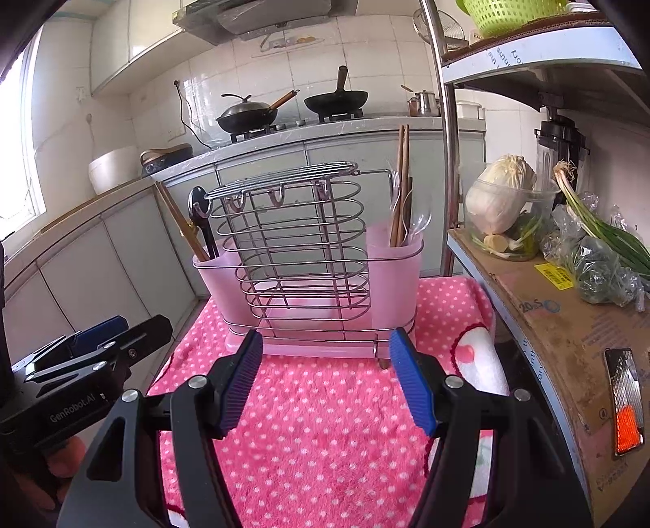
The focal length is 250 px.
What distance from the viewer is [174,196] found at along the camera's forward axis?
1004 millimetres

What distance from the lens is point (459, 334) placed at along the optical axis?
0.311 m

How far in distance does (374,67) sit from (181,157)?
47.62 inches

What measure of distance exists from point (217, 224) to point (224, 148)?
0.358 meters

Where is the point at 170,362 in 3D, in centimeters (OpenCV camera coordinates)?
(-26.3, 16.0, 34.1)

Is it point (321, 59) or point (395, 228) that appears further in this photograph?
point (321, 59)

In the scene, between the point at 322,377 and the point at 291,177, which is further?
the point at 322,377

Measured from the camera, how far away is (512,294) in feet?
1.055

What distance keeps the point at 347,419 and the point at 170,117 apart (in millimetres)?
1926

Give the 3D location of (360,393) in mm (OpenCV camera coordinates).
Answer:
(42, 153, 277)

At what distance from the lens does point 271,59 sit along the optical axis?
1100 mm

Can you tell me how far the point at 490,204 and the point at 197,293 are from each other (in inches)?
56.47

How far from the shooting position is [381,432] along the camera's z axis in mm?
226

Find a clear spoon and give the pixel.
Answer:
(420, 223)

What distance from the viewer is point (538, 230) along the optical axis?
354 millimetres

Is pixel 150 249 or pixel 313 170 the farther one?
pixel 150 249

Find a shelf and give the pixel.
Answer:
[568, 325]

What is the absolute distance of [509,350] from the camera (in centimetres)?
33.2

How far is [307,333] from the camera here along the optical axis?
1.085 feet
